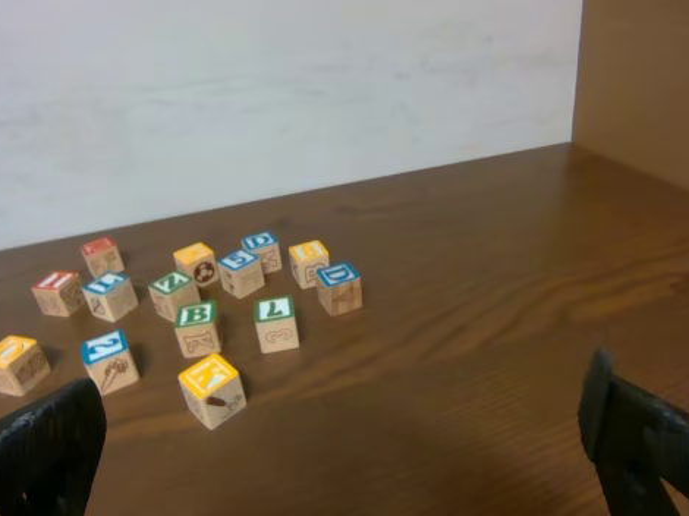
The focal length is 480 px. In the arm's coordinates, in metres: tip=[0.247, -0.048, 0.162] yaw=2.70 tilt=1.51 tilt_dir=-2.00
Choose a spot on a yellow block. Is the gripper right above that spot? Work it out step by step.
Yellow block: at (213, 371)
Spot straight below the gripper: below the image
Error right in the image ≈ -0.097 m
Error up in the image ≈ 0.169 m
Image right, in the arm's axes = (cos(yaw), sin(yaw)) = (cos(2.70), sin(2.70)) = (-0.904, 0.427)
Image up, in the arm's axes = (-sin(yaw), cos(yaw)) = (-0.427, -0.904)
Move = error right × image right + error up × image up = -0.097 × (-0.904, 0.427) + 0.169 × (-0.427, -0.904) = (0.016, -0.194) m
Target = tip + move = (0.247, -0.048) + (0.016, -0.194) = (0.263, -0.242) m
Distance to move = √(0.016² + (-0.194)²) = 0.195 m
Lined up (within 0.02 m)? 0.195 ≥ 0.02, so no
